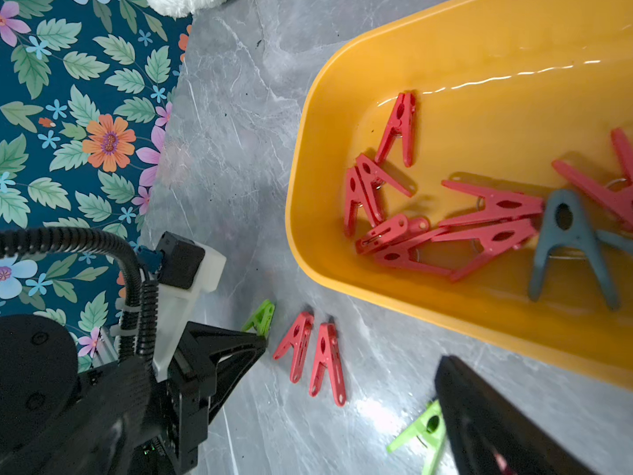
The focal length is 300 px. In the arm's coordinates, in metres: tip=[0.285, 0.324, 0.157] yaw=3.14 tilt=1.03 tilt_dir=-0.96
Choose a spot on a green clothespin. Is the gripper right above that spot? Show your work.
Green clothespin: at (426, 429)
Going straight down, the gripper lands at: (438, 340)
Error right in the picture ~ -0.012 m
Error up in the picture ~ -0.048 m
Picture right, in the arm's axes = (cos(yaw), sin(yaw)) = (cos(3.14), sin(3.14)) = (-1.000, 0.002)
Picture up, in the arm's axes = (-sin(yaw), cos(yaw)) = (-0.002, -1.000)
Move = error right * picture right + error up * picture up = -0.012 * (-1.000, 0.002) + (-0.048) * (-0.002, -1.000) = (0.012, 0.048) m
Goal = tip + move = (0.285, 0.324) + (0.012, 0.048) = (0.297, 0.372) m
Distance to move = sqrt(0.012**2 + 0.048**2) = 0.049 m
Lined up (within 0.02 m)? 0.049 >= 0.02, so no
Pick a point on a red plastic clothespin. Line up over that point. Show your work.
Red plastic clothespin: at (296, 338)
Going straight down, the gripper lands at: (438, 340)
Error right in the picture ~ -0.113 m
Error up in the picture ~ -0.005 m
Picture right, in the arm's axes = (cos(yaw), sin(yaw)) = (cos(3.14), sin(3.14)) = (-1.000, 0.002)
Picture up, in the arm's axes = (-sin(yaw), cos(yaw)) = (-0.002, -1.000)
Move = error right * picture right + error up * picture up = -0.113 * (-1.000, 0.002) + (-0.005) * (-0.002, -1.000) = (0.113, 0.005) m
Goal = tip + move = (0.285, 0.324) + (0.113, 0.005) = (0.398, 0.329) m
Distance to move = sqrt(0.113**2 + 0.005**2) = 0.113 m
Lined up already (within 0.02 m)? 0.113 >= 0.02, so no
